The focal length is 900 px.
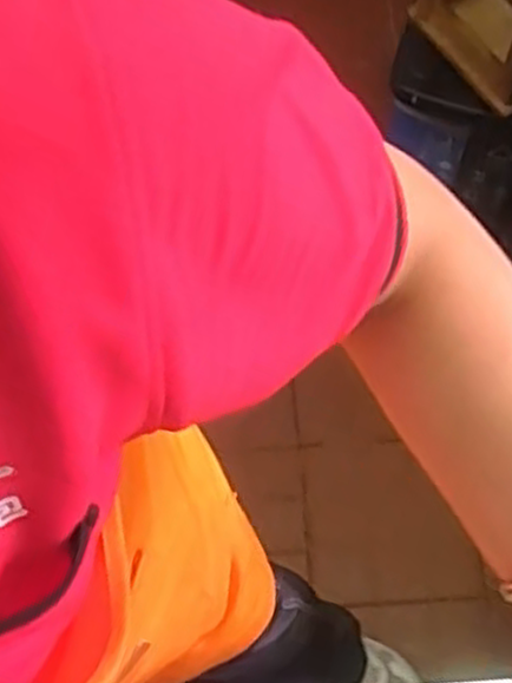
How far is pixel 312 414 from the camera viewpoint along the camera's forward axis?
161.7 cm

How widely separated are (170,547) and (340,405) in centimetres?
105.9

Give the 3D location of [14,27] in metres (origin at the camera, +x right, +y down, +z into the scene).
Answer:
(-0.048, -0.062, 0.189)

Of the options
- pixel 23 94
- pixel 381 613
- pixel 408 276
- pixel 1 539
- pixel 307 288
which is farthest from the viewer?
pixel 381 613

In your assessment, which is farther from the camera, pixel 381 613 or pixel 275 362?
pixel 381 613

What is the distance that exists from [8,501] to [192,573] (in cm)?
37.2

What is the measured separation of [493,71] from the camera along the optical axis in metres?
1.439

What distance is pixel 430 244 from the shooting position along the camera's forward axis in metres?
0.379

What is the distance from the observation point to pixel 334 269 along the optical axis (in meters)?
0.323

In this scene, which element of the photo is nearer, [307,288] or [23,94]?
[23,94]

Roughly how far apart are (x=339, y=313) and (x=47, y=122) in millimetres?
166

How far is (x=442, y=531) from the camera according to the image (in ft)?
4.962

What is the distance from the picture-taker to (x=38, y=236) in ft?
0.662

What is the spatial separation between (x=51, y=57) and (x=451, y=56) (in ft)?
4.502

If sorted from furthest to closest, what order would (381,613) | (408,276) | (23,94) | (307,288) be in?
(381,613) → (408,276) → (307,288) → (23,94)

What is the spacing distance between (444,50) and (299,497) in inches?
29.93

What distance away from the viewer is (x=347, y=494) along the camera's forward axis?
5.117 feet

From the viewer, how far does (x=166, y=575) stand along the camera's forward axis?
0.571 meters

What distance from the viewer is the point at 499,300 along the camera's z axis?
1.256ft

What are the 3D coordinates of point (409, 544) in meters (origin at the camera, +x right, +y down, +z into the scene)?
(0.262, 0.345, 1.508)

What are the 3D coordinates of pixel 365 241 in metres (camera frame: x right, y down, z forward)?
(0.040, -0.036, 0.335)

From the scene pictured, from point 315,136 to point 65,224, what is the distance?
12.1 centimetres

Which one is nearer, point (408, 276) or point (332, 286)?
point (332, 286)
